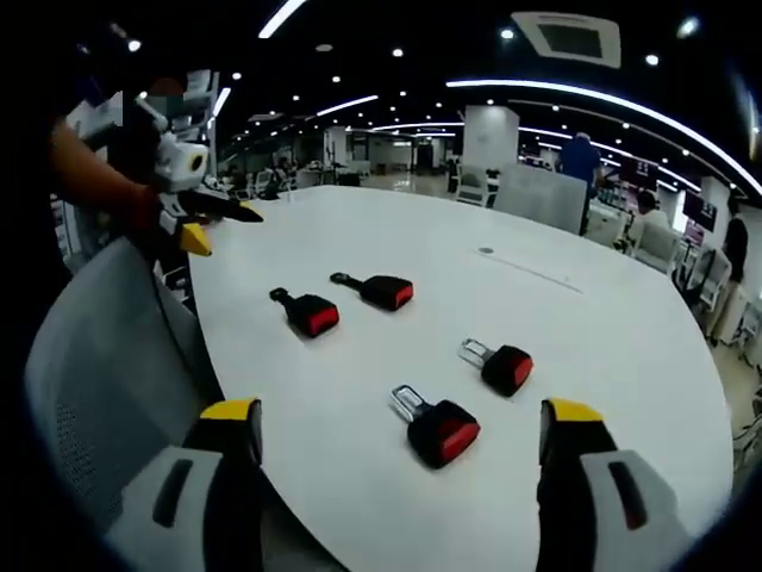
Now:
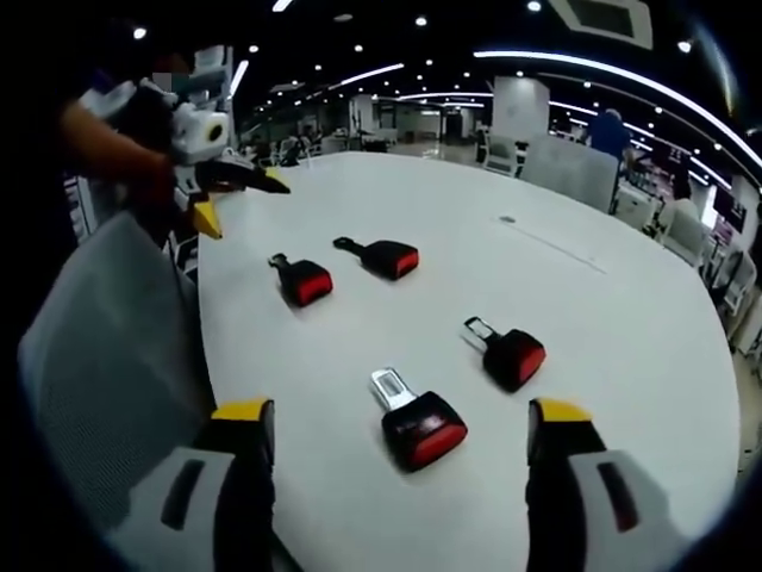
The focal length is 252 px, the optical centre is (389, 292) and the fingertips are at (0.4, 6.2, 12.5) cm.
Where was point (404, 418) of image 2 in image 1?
[426, 424]
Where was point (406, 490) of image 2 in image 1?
[436, 484]
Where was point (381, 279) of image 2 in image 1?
[381, 310]
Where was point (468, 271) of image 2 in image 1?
[456, 299]
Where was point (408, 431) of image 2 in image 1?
[433, 434]
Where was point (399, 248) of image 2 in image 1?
[395, 282]
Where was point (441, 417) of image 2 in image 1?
[458, 419]
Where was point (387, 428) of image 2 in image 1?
[412, 435]
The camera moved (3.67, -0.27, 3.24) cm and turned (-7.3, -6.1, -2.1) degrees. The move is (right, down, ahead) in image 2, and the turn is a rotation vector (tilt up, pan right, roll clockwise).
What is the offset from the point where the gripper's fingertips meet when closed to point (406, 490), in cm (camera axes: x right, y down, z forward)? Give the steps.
Match in image 1: (436, 484)
Lens distortion: too large to triangulate
Depth: about 13.3 cm
Right of the camera: about 1.2 cm
Down from the camera: about 13.5 cm
From the fingertips = (right, down, depth) - fingertips = (1.2, 13.5, 13.3) - (0.4, 6.2, 12.5) = (0.8, 7.3, 0.8) cm
Would the fingertips close on that exact spot? no
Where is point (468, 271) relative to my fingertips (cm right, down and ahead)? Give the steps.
Match in image 1: (456, 299)
Lens distortion: small
Corrected for the turn = (456, 299) rotated by (7.3, 6.1, 2.1) degrees = (486, 270)
Parallax in x = 486 - 468 = 18 px
Pixels from centre = 486 - 389 = 97 px
Depth = (focal length * move right - pixels from centre * move ahead) / parallax = (252 * 3.67 - 97 * 3.24) / 18 = (924.84 - 314.28) / 18 = 610.56 / 18 = 33.9 cm
Right of the camera: about 11.0 cm
Down from the camera: about -3.0 cm
From the fingertips = (right, down, depth) - fingertips = (11.0, -3.0, 33.9) - (0.4, 6.2, 12.5) = (10.6, -9.2, 21.4) cm
Would the fingertips close on that exact spot? no
